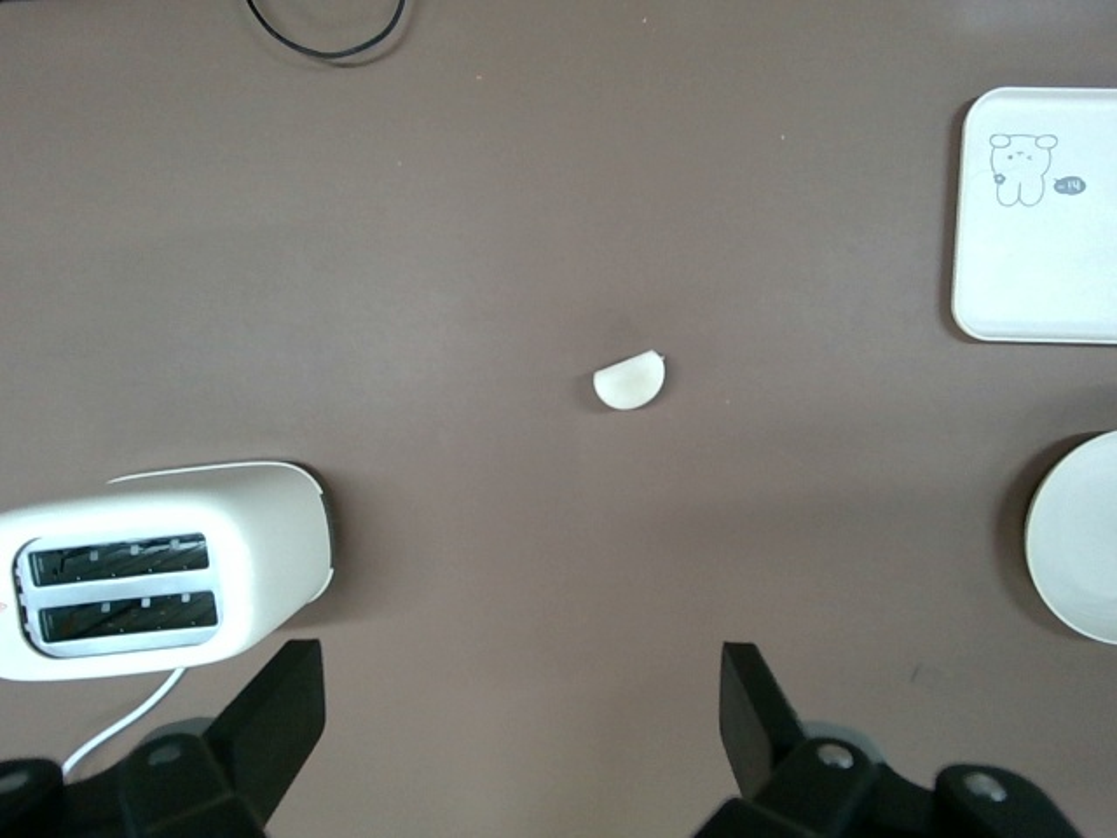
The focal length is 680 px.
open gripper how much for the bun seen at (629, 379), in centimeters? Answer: 4.5 centimeters
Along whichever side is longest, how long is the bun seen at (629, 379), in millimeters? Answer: 64 millimeters
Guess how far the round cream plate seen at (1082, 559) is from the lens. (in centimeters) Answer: 61.8 centimeters
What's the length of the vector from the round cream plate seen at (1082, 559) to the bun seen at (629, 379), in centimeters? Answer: 45.3 centimeters
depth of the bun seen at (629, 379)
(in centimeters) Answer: 59.4 centimeters
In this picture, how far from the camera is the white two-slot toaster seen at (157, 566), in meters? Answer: 0.519 meters
